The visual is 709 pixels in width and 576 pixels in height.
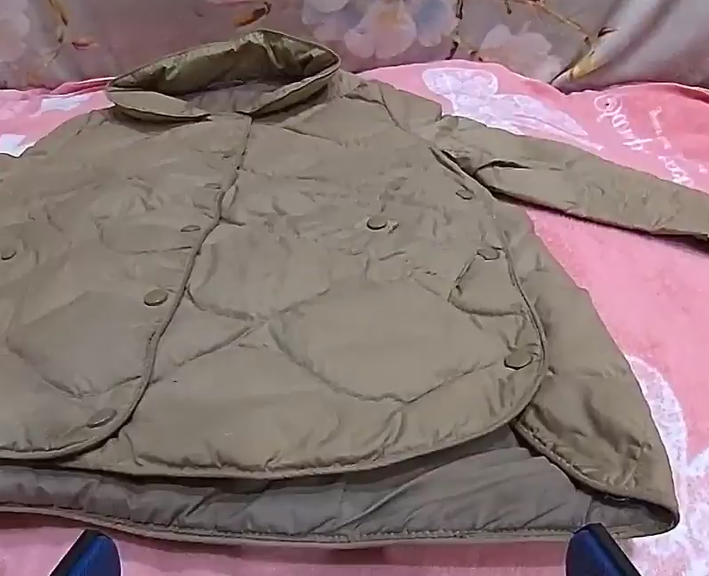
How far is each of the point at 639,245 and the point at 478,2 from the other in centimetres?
50.9

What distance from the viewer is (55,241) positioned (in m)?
0.359

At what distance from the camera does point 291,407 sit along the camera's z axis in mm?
220

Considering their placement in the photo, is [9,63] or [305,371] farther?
[9,63]

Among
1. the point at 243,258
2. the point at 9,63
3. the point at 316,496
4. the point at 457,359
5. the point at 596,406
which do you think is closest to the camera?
the point at 316,496

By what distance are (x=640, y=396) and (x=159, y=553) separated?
0.712 ft

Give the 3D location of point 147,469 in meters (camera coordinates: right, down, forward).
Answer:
(-0.079, 0.067, 0.194)

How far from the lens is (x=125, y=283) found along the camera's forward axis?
29.7 cm

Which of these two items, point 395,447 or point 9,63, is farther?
point 9,63

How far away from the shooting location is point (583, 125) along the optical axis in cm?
73.6

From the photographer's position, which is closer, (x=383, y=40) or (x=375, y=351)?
(x=375, y=351)

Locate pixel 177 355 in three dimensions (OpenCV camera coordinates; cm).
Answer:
(-8.3, 3.0, 25.0)

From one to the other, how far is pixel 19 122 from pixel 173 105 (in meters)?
0.289

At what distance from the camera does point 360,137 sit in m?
0.525

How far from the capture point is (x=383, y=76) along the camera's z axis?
78.5cm

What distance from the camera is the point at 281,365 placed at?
0.798 ft

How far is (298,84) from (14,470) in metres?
0.482

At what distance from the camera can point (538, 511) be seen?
0.596ft

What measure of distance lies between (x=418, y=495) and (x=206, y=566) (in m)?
0.088

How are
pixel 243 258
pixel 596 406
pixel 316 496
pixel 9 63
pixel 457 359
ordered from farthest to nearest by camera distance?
1. pixel 9 63
2. pixel 243 258
3. pixel 457 359
4. pixel 596 406
5. pixel 316 496

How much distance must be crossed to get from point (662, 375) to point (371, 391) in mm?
185

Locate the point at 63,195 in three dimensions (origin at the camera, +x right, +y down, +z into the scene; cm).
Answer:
(-24.5, -8.7, 42.6)

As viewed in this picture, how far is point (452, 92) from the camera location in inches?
29.14
